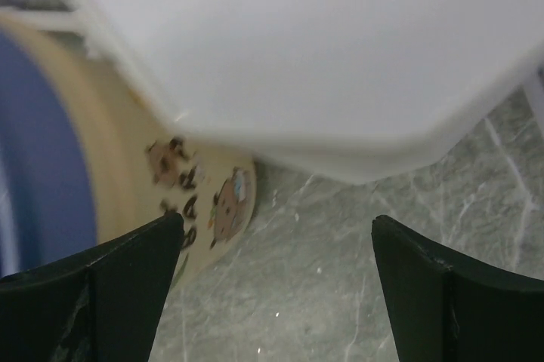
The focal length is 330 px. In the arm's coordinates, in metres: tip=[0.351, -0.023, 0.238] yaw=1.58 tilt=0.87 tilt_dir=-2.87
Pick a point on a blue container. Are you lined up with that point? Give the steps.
Blue container: at (29, 213)
Where the gripper would land if it went straight down: (347, 187)
Error right in the picture ≈ -0.086 m
Error up in the picture ≈ 0.007 m (as if seen from straight overhead; perspective puts the point's pixel below the landing spot)
Picture right, in the arm's axes = (cos(yaw), sin(yaw)) = (cos(1.58), sin(1.58)) = (-0.009, 1.000)
Picture up, in the arm's axes = (-sin(yaw), cos(yaw)) = (-1.000, -0.009)
Move = error right × picture right + error up × picture up = -0.086 × (-0.009, 1.000) + 0.007 × (-1.000, -0.009) = (-0.006, -0.086) m
Target = tip + move = (0.351, -0.023) + (-0.006, -0.086) = (0.345, -0.109) m
Length of the move = √((-0.006)² + (-0.086)²) = 0.086 m
Lined up (within 0.02 m)? 0.086 ≥ 0.02, so no
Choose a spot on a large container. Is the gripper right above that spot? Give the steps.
Large container: at (158, 173)
Where the gripper would land if it went straight down: (347, 187)
Error right in the picture ≈ -0.087 m
Error up in the picture ≈ 0.020 m
Picture right, in the arm's axes = (cos(yaw), sin(yaw)) = (cos(1.58), sin(1.58)) = (-0.009, 1.000)
Picture up, in the arm's axes = (-sin(yaw), cos(yaw)) = (-1.000, -0.009)
Move = error right × picture right + error up × picture up = -0.087 × (-0.009, 1.000) + 0.020 × (-1.000, -0.009) = (-0.019, -0.087) m
Target = tip + move = (0.351, -0.023) + (-0.019, -0.087) = (0.332, -0.110) m
Length of the move = √((-0.019)² + (-0.087)²) = 0.089 m
Lined up (within 0.02 m)? 0.089 ≥ 0.02, so no
